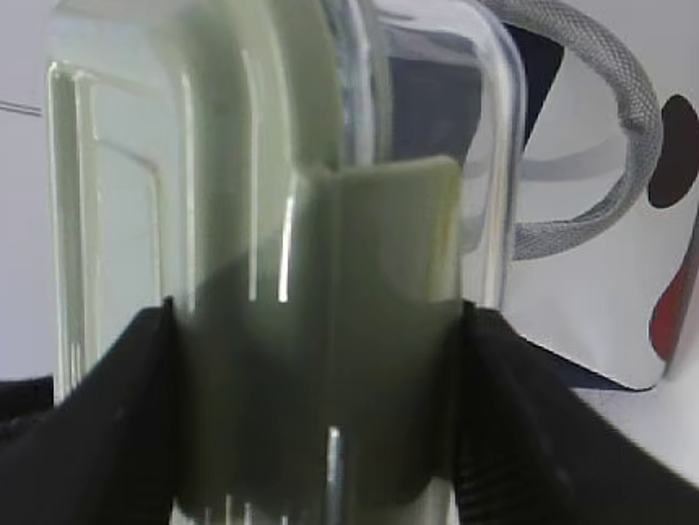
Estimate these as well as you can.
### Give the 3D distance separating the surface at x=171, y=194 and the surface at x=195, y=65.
0.020 m

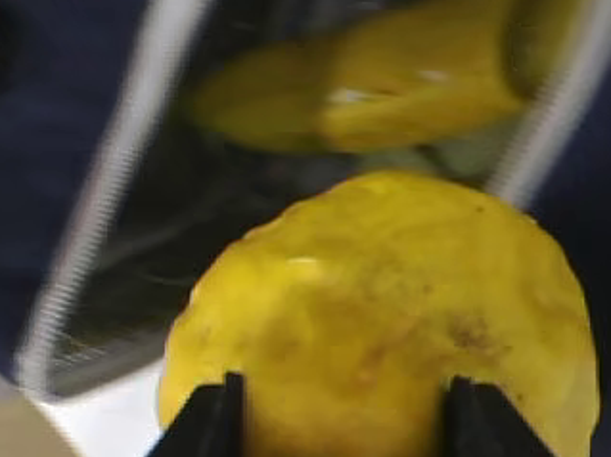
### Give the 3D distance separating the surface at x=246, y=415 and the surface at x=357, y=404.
0.014 m

